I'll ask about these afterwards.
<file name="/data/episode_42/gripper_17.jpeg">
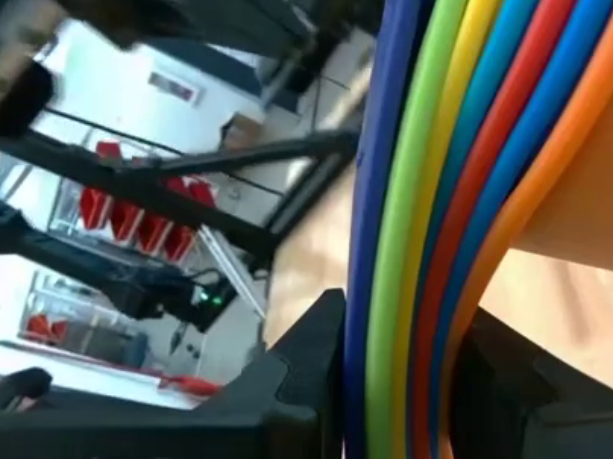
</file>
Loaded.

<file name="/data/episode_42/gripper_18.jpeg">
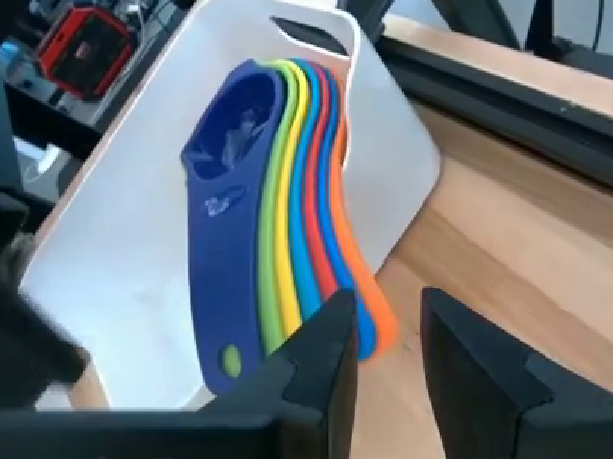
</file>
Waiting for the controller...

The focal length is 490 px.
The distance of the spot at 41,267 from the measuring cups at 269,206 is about 0.174 m.
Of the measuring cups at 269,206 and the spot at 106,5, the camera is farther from the spot at 106,5.
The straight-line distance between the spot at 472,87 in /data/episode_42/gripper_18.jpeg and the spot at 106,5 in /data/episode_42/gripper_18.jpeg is 3.212 m.
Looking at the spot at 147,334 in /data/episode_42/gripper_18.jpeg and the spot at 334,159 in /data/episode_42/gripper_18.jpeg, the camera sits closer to the spot at 334,159 in /data/episode_42/gripper_18.jpeg.
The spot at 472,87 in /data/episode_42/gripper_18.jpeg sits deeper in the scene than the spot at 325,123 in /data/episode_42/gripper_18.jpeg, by 0.030 m.
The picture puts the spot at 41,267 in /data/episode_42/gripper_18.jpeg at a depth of 0.275 m.
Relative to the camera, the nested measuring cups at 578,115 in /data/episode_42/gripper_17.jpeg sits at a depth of 0.062 m.
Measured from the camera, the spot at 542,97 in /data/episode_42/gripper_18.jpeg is 0.176 m away.
